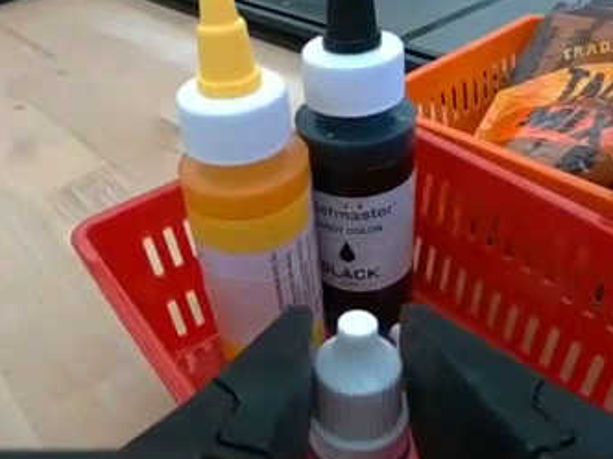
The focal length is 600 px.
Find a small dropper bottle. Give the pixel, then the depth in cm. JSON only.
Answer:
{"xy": [357, 426], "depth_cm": 9.3}

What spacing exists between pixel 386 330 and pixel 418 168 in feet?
0.180

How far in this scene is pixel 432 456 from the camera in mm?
87

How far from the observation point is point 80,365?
0.673 feet

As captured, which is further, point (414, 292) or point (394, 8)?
point (394, 8)

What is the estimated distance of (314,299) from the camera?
176 millimetres

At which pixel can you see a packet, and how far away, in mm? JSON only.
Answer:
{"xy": [571, 85], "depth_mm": 244}

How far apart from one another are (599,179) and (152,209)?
14.5cm

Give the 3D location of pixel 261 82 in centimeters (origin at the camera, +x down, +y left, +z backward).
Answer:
(-3.5, 1.1, -13.9)

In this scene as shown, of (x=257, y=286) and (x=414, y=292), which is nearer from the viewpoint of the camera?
(x=257, y=286)

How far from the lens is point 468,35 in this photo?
2.535 meters

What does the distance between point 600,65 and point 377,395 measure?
20.7cm

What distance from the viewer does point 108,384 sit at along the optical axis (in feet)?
0.648

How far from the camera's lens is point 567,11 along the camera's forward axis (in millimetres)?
261

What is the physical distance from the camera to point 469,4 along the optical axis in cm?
284.0

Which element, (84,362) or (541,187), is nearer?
(541,187)

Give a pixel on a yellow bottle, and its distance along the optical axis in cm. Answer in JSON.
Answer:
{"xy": [244, 194], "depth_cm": 14.2}

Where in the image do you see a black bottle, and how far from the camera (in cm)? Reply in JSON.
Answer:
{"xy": [360, 168], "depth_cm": 16.0}

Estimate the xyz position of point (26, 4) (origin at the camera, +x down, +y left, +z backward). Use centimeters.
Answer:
(-21.7, 26.9, -56.3)

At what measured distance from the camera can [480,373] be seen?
76 millimetres

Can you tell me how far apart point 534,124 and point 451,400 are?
0.168m
